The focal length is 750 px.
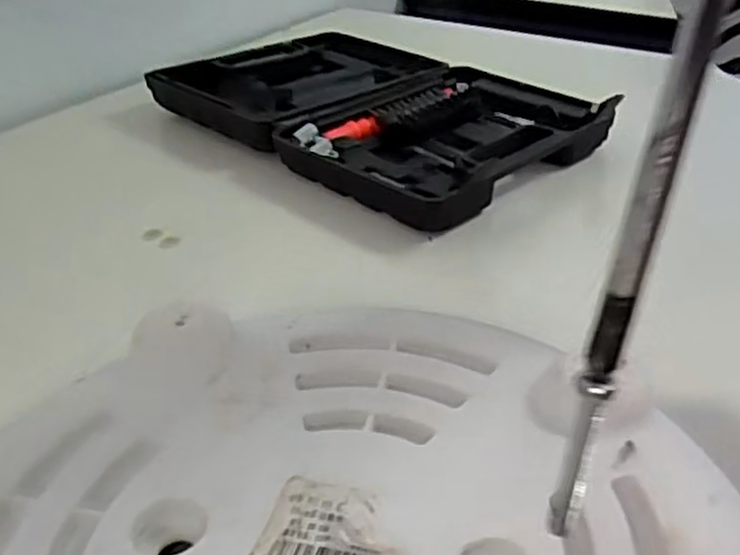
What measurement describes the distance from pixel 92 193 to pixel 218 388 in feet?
1.35

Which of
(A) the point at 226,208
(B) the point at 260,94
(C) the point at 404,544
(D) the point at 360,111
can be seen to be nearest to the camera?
(C) the point at 404,544

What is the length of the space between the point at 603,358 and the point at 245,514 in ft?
0.28

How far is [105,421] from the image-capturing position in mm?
178

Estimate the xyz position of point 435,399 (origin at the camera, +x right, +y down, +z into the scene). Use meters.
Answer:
(0.016, 0.029, 0.179)

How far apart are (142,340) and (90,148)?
0.46 meters

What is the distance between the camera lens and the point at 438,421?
17.3 centimetres

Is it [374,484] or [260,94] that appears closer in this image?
[374,484]

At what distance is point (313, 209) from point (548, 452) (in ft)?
1.28

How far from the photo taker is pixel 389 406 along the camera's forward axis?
17.8 cm

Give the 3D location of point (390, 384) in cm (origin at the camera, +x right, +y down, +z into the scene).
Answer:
(0.5, 2.6, 18.4)

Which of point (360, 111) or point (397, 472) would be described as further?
point (360, 111)

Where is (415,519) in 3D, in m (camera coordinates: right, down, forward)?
(0.009, 0.049, 0.150)

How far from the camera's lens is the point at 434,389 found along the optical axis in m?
0.18

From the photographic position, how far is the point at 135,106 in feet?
2.30

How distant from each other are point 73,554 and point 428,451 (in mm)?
73

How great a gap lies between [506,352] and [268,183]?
0.40m

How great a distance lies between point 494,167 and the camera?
478mm

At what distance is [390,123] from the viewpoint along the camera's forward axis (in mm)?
592

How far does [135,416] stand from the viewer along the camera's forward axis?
0.586 feet

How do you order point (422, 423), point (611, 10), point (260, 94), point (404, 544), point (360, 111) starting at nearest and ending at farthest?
point (404, 544)
point (422, 423)
point (360, 111)
point (260, 94)
point (611, 10)

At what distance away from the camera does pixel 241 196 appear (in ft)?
1.80

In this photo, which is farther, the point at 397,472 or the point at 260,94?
the point at 260,94
